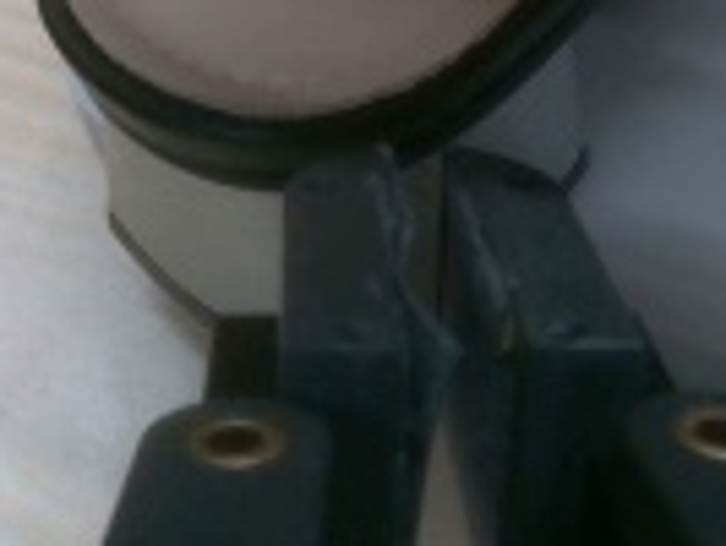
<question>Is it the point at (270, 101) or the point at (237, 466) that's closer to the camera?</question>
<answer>the point at (237, 466)</answer>
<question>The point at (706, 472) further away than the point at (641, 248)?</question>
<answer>no</answer>
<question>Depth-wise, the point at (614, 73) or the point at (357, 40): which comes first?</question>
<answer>the point at (357, 40)</answer>
